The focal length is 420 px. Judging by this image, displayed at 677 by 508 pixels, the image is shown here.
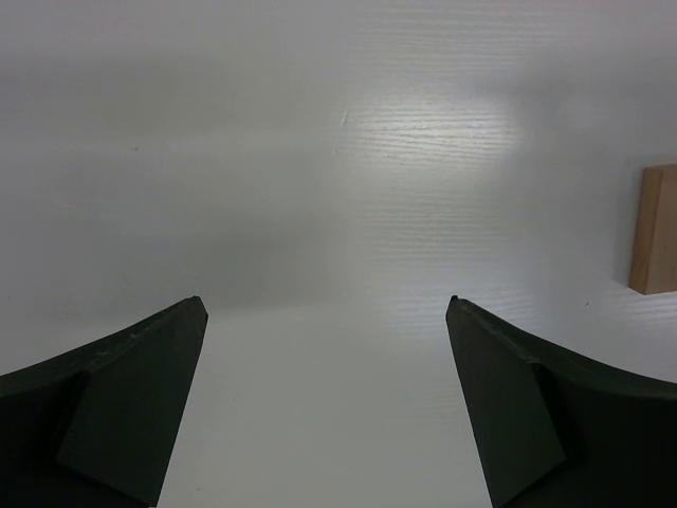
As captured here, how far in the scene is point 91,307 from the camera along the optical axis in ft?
0.872

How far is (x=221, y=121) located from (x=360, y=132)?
82mm

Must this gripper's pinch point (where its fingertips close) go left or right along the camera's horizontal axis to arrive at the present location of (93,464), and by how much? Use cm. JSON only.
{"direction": "left", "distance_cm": 4.4}

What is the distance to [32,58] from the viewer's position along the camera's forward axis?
0.222 meters

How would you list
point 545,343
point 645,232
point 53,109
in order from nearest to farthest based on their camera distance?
point 545,343, point 53,109, point 645,232

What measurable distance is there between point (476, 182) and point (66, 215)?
0.256 metres

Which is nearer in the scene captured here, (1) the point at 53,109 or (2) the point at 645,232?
(1) the point at 53,109

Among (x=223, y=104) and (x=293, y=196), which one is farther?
(x=293, y=196)

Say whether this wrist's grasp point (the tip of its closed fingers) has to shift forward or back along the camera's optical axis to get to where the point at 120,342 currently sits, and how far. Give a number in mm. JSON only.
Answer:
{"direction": "back", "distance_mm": 49}

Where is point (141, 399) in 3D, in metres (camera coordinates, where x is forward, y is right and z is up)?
(0.102, -0.050, -0.036)

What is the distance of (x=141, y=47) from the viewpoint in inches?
8.90

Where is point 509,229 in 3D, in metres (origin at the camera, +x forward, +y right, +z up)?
(0.282, 0.114, 0.017)

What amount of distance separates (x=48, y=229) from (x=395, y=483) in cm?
31.4

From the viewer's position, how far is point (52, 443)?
7.2 cm

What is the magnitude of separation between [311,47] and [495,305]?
0.211 m

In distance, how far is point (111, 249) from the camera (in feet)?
0.841

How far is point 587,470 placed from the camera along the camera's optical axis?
6.6 centimetres

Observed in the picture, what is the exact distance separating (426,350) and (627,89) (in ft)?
0.713

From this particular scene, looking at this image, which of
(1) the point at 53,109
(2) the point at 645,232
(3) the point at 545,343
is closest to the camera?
(3) the point at 545,343

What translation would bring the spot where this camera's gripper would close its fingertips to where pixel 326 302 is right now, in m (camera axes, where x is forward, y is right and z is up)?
(0.134, -0.004, -0.014)

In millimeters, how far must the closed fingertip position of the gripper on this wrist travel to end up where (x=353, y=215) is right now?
127

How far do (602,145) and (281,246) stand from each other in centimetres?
22.1

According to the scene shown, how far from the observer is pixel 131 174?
245 mm

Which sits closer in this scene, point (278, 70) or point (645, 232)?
point (278, 70)

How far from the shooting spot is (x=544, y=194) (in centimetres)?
27.7

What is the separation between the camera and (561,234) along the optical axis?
0.942ft

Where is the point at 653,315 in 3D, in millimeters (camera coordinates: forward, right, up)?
(317, 240, -47)
